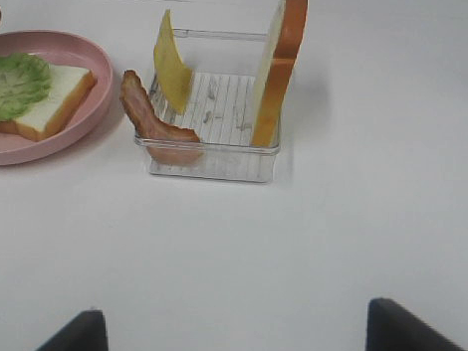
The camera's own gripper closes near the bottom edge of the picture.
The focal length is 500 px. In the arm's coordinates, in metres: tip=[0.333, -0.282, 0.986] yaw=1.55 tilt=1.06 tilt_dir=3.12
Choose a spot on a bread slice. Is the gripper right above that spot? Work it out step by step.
Bread slice: pixel (47, 117)
Where the gripper would land: below the picture
Gap right in the picture ≈ -0.170 m
Gap up in the picture ≈ 0.335 m
Picture right, in the arm's axes = (cos(yaw), sin(yaw)) = (cos(1.55), sin(1.55)) = (0.021, 1.000)
Picture up, in the arm's axes = (-sin(yaw), cos(yaw)) = (-1.000, 0.021)
Move = gap right × picture right + gap up × picture up = -0.170 × (0.021, 1.000) + 0.335 × (-1.000, 0.021) = (-0.339, -0.163) m
New position = tip + move = (0.333, -0.282) + (-0.339, -0.163) = (-0.006, -0.445) m
Length of the move = √((-0.339)² + (-0.163)²) = 0.376 m
Lined up (within 0.02 m)? 0.376 ≥ 0.02, so no
